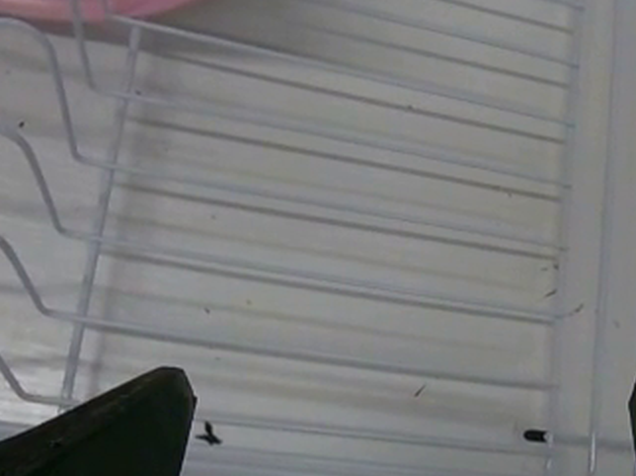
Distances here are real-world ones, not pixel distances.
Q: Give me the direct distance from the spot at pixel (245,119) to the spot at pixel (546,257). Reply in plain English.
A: The spot at pixel (245,119) and the spot at pixel (546,257) sit about 15.0 cm from each other.
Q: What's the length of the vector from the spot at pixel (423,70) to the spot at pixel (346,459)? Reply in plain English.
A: The estimated distance from the spot at pixel (346,459) to the spot at pixel (423,70) is 18.2 cm.
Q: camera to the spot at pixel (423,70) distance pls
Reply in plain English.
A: The distance from the camera to the spot at pixel (423,70) comes out to 36.8 cm.
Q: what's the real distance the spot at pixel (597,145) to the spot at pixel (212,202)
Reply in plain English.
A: The distance separating the spot at pixel (597,145) and the spot at pixel (212,202) is roughly 18.7 cm.
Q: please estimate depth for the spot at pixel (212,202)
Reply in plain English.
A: In this image, the depth of the spot at pixel (212,202) is roughly 34.1 cm.
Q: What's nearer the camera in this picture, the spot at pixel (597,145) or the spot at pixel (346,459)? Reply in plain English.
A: Out of the spot at pixel (597,145) and the spot at pixel (346,459), closest to the camera is the spot at pixel (346,459).
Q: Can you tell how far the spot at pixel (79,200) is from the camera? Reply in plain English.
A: The spot at pixel (79,200) is at a depth of 33.4 cm.
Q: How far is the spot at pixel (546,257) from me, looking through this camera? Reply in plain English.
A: The spot at pixel (546,257) is at a depth of 35.5 cm.
